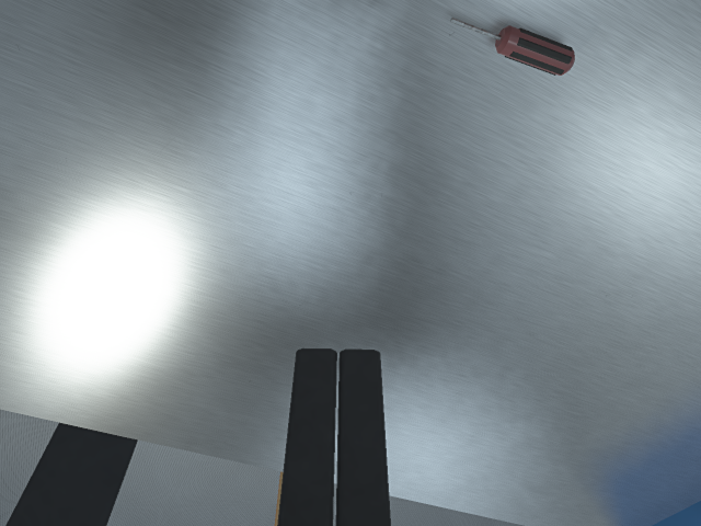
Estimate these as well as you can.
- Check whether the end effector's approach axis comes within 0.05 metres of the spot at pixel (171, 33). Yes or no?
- no
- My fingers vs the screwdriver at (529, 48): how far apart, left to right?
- right by 0.130 metres
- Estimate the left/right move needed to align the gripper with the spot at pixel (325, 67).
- left by 0.015 metres
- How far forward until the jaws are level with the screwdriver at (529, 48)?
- 0.268 metres
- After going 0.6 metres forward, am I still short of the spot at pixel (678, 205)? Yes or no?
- no
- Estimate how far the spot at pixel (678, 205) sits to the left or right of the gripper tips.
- right by 0.305 metres
